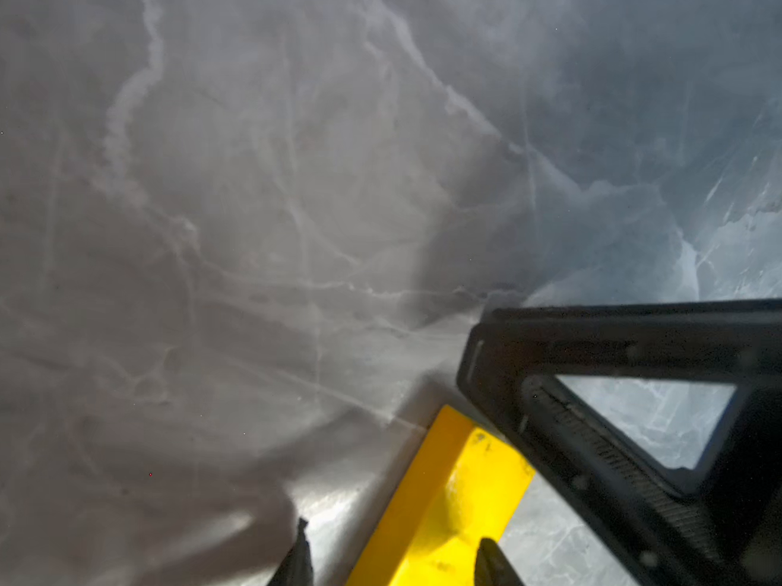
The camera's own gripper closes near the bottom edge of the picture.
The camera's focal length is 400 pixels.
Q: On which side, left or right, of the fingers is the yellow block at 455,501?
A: Right.
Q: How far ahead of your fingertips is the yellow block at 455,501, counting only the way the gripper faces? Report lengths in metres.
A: 0.010m.
